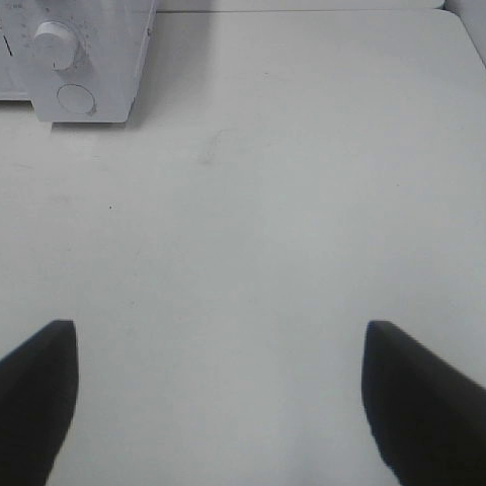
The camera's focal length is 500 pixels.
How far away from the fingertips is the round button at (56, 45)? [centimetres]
38.9
